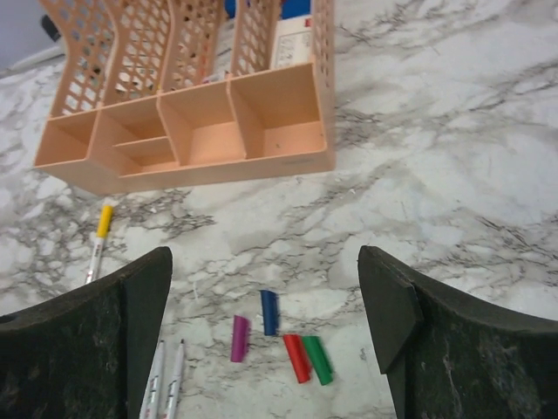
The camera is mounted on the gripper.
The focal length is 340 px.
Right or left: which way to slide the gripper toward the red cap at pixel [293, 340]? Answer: right
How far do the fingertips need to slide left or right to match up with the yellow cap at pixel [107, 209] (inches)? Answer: 8.2 left
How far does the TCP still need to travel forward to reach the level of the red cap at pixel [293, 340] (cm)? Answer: 2.3
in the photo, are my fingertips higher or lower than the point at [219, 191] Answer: lower
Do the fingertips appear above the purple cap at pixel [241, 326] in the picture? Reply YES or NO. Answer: YES
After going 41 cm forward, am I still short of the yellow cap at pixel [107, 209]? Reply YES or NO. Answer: NO
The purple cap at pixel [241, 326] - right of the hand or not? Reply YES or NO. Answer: NO
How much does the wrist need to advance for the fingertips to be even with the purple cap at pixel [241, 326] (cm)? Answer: 4.1
